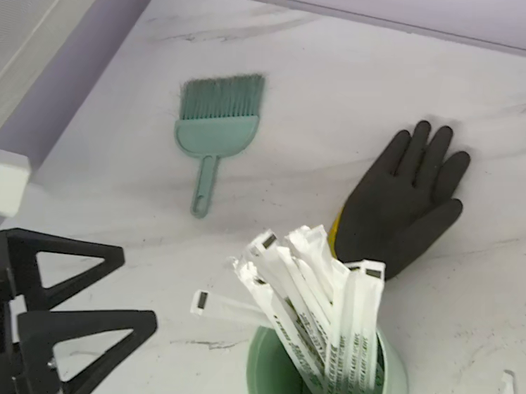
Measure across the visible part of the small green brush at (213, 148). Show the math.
True size ≈ 18.7 cm
Endpoints: (203, 217), (224, 78)
Apparent size = sqrt((224 - 203)^2 + (217 - 78)^2) = 141 px
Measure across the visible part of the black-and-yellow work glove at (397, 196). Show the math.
True size ≈ 10.8 cm
Endpoints: (366, 172), (444, 232)
Apparent size = sqrt((444 - 366)^2 + (232 - 172)^2) = 98 px
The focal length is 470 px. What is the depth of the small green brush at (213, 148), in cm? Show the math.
Distance from the camera = focal length * true size / apparent size = 470 * 18.7 / 141 = 62.3 cm
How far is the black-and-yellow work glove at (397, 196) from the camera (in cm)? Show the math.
Distance from the camera = focal length * true size / apparent size = 470 * 10.8 / 98 = 51.8 cm
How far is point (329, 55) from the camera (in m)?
0.644
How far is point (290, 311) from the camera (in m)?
0.342
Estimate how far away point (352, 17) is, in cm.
67.4
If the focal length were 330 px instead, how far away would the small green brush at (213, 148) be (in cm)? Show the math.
Distance from the camera = focal length * true size / apparent size = 330 * 18.7 / 141 = 43.8 cm
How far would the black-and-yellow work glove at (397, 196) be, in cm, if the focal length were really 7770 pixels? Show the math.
Distance from the camera = focal length * true size / apparent size = 7770 * 10.8 / 98 = 856.3 cm
